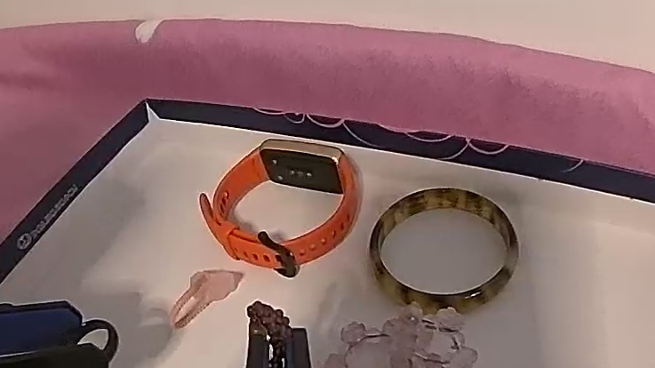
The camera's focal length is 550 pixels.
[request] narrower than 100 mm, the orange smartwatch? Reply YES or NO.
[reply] YES
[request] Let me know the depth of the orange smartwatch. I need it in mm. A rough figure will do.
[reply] 256
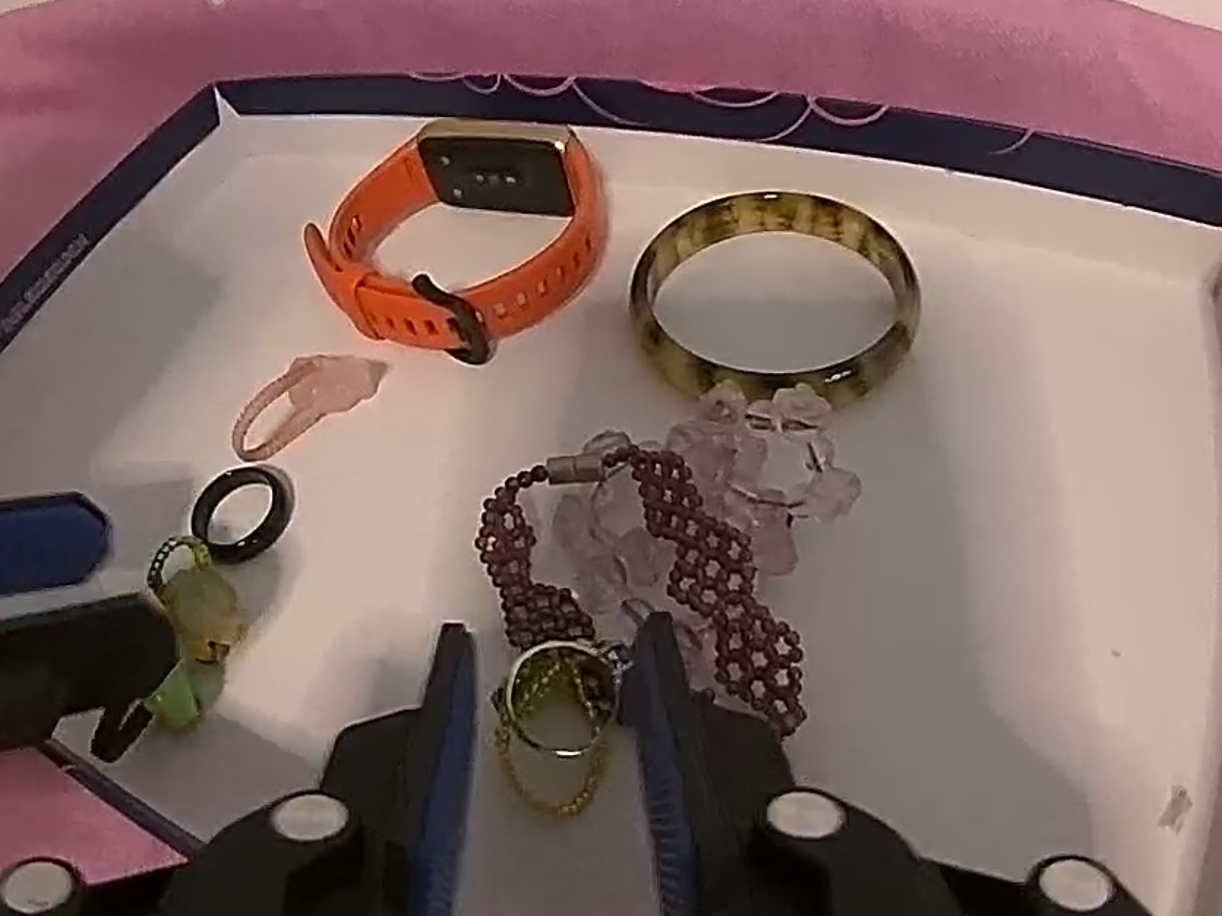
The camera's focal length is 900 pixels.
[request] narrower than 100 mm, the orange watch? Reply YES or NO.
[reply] YES
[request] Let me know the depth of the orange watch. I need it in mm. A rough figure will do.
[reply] 218
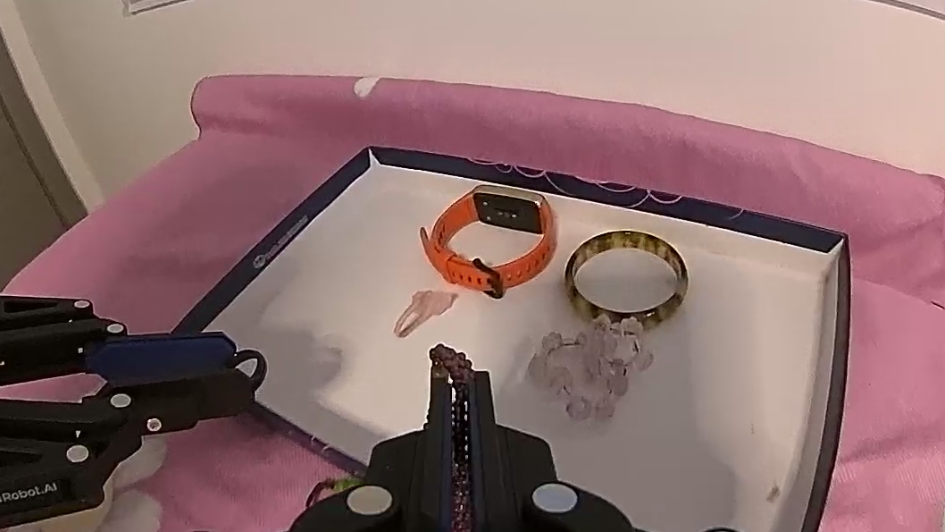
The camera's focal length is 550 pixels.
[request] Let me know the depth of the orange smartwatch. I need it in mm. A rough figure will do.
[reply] 304
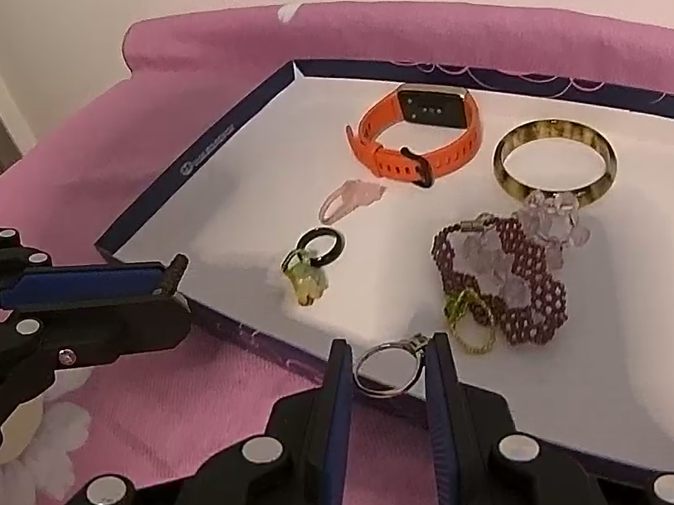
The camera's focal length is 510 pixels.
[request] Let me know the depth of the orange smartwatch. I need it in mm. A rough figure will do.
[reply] 276
